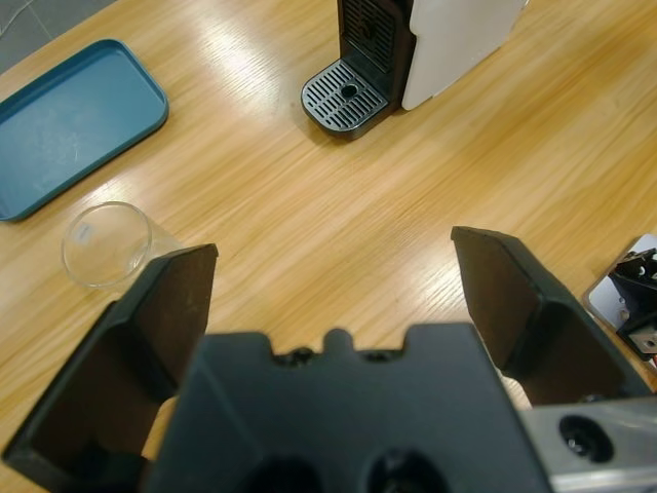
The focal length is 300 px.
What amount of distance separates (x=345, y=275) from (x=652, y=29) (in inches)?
22.19

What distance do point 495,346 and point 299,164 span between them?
0.991ft

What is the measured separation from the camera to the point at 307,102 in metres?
0.337

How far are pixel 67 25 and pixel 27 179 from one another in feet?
6.080

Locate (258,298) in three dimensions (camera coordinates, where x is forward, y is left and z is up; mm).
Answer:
(308, 78, -32)

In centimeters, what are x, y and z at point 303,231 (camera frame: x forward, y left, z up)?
(32.5, 3.4, 3.7)

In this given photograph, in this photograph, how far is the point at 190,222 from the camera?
32.9cm

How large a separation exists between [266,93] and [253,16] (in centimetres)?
12.8

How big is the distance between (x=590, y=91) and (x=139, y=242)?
0.556 meters

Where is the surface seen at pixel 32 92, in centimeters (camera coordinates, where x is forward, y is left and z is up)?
(36.9, 38.4, 22.0)

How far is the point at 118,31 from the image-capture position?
1.305 feet

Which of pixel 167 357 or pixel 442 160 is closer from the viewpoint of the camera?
pixel 167 357

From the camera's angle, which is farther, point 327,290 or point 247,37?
point 247,37

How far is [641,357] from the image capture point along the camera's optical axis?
275mm

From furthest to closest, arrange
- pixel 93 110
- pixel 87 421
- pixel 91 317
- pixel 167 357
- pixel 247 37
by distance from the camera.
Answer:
pixel 247 37 → pixel 93 110 → pixel 91 317 → pixel 167 357 → pixel 87 421

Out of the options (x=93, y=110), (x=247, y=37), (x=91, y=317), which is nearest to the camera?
(x=91, y=317)

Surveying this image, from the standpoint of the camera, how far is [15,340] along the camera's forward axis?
0.983ft

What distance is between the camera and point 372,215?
329 mm

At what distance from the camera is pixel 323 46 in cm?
38.7

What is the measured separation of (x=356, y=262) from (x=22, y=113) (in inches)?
18.03

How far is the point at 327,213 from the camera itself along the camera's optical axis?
330 millimetres

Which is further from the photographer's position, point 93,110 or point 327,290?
point 93,110

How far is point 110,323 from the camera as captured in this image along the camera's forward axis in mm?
72
